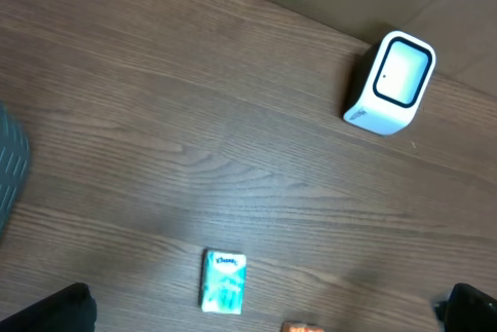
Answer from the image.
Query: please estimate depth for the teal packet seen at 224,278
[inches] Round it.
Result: 16 in
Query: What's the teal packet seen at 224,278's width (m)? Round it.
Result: 0.05 m
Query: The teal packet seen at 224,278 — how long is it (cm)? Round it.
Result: 7 cm
